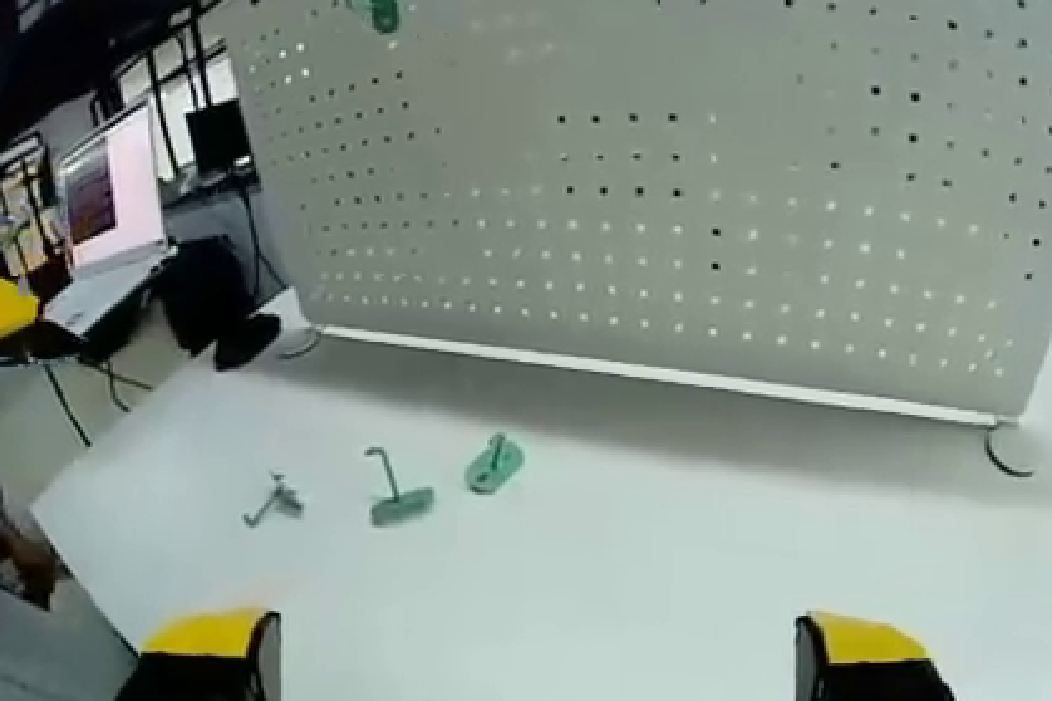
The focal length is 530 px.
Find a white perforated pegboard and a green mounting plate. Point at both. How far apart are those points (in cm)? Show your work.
White perforated pegboard: pixel (731, 124), depth ≈ 28.6 cm
Green mounting plate: pixel (495, 463), depth ≈ 35.1 cm
Offset in the image plane ≈ 25.9 cm
Depth offset = 35.1 - 28.6 = 6.5 cm
Distance = √(offset in the image plane² + depth offset²) = √(25.9² + 6.5²) = 26.7 cm
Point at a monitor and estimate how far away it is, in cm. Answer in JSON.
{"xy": [111, 207], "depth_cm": 62.8}
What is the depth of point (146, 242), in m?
0.633
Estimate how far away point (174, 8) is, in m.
0.421
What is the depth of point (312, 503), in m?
0.352
